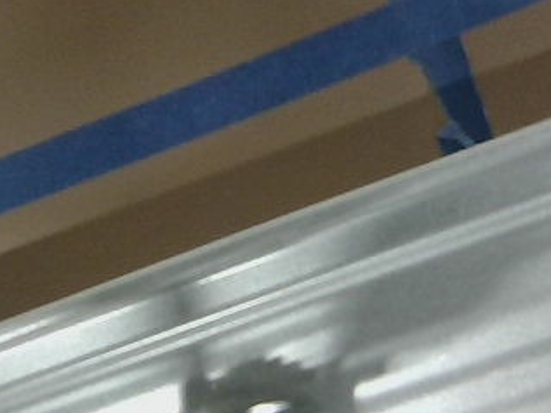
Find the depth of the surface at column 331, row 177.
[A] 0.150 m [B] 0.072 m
[A]
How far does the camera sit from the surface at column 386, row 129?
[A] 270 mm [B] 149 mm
[B]
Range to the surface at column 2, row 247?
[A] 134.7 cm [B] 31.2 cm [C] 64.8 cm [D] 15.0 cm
[D]
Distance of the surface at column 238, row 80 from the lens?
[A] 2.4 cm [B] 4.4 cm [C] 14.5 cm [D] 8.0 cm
[C]
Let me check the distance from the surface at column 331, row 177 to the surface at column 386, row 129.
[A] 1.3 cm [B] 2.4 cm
[A]
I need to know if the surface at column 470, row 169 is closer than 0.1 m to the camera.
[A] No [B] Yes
[A]
